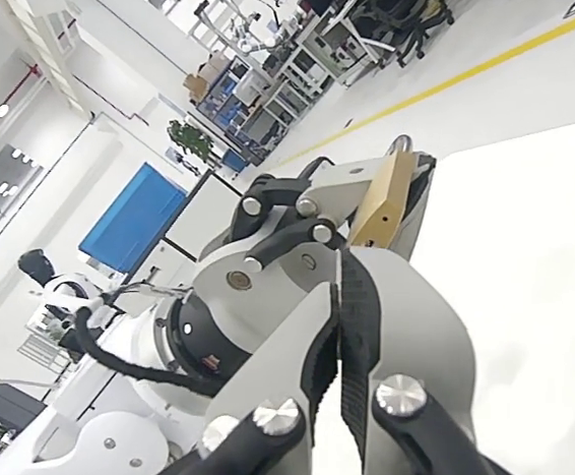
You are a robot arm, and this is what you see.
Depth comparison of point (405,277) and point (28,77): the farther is point (28,77).
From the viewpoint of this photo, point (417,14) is 4.56m away.
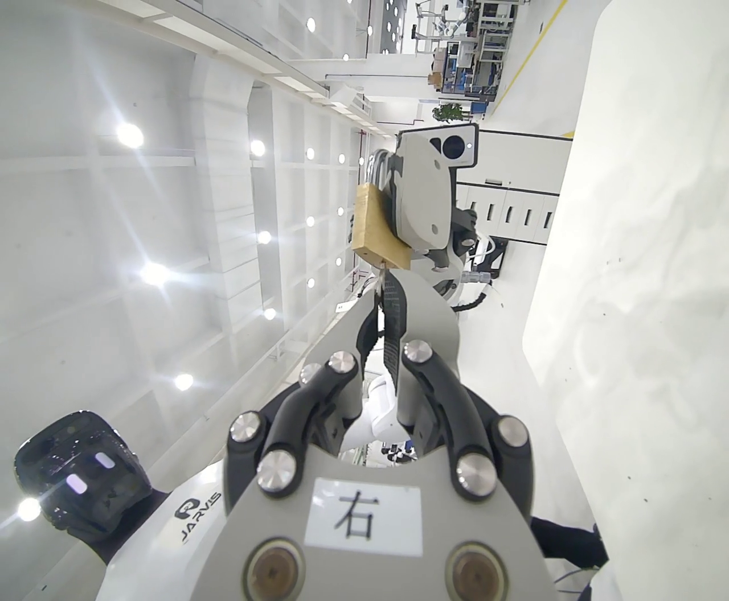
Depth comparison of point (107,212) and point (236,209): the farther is point (236,209).
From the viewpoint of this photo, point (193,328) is 4.12m away.
